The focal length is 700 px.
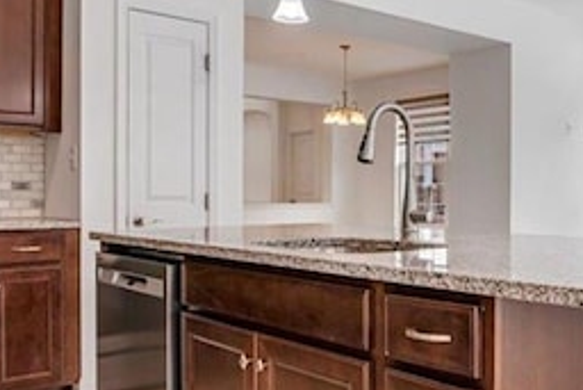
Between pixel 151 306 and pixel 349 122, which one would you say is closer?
pixel 151 306

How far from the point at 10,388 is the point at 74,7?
1.84m

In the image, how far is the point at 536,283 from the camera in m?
1.12

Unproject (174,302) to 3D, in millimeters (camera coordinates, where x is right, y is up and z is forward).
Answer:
(-337, -322, 2205)

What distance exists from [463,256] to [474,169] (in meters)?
4.64

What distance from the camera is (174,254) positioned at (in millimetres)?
2251

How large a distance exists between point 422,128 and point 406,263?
7.49m

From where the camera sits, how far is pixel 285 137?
36.8ft

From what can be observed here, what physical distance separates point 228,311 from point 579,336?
3.17 ft

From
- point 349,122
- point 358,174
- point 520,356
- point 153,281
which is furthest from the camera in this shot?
point 358,174

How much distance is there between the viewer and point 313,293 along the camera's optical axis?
165 centimetres

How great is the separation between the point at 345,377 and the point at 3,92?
2786mm

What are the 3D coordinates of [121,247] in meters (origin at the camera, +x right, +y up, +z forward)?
(-0.56, -0.18, 2.56)

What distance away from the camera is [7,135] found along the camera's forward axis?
404cm

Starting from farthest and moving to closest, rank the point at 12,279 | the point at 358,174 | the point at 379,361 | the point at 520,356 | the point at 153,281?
the point at 358,174 > the point at 12,279 > the point at 153,281 > the point at 379,361 > the point at 520,356

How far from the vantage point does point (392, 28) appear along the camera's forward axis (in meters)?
5.28

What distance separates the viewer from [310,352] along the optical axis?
1665 mm

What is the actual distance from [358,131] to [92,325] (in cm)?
662

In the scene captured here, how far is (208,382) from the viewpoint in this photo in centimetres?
207

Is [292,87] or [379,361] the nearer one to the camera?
[379,361]

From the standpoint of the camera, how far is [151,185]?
151 inches

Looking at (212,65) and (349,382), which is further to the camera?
(212,65)

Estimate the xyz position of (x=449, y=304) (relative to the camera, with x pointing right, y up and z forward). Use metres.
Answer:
(0.30, -0.21, 1.29)
